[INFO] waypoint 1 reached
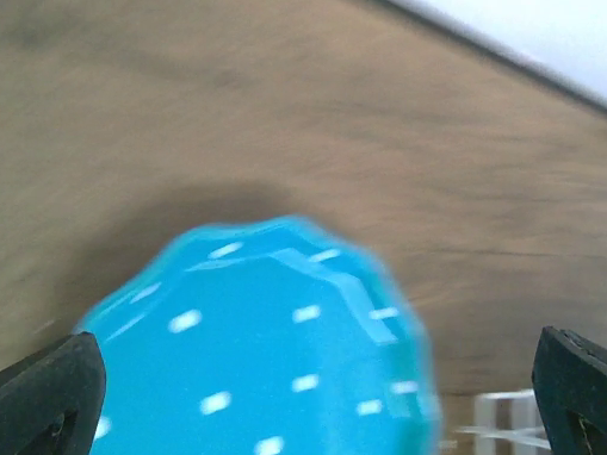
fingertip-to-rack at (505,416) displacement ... 14 centimetres right, 22 centimetres down, 16 centimetres forward
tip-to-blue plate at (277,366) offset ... 2 centimetres left, 10 centimetres down, 10 centimetres forward
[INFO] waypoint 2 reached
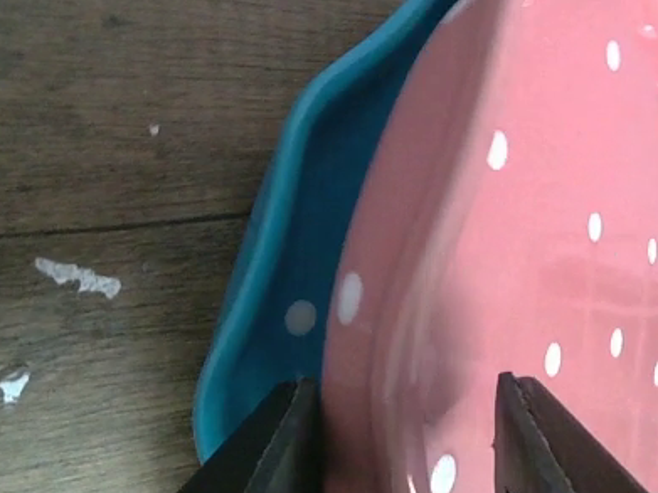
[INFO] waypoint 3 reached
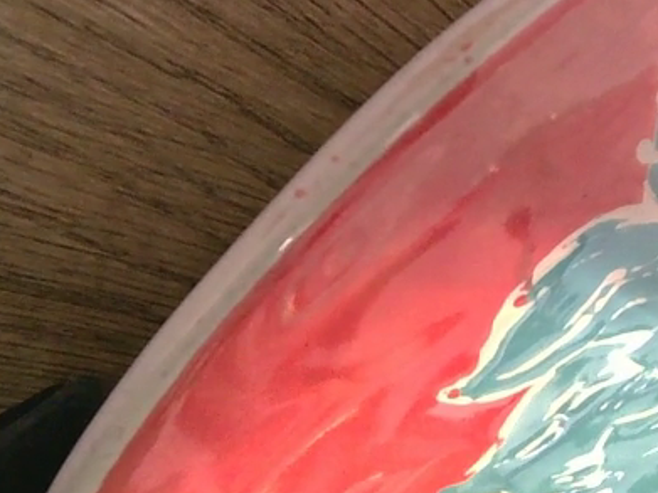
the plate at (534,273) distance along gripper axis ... 1 centimetre
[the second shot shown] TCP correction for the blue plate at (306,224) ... 2 centimetres left, 0 centimetres up
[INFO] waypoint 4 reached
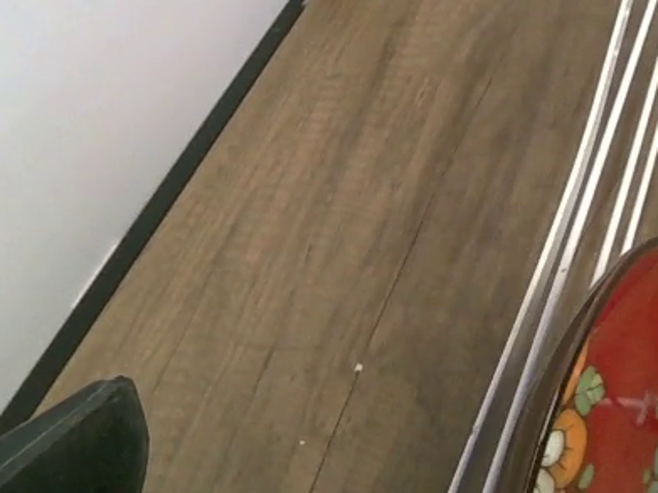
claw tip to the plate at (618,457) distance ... 12 centimetres
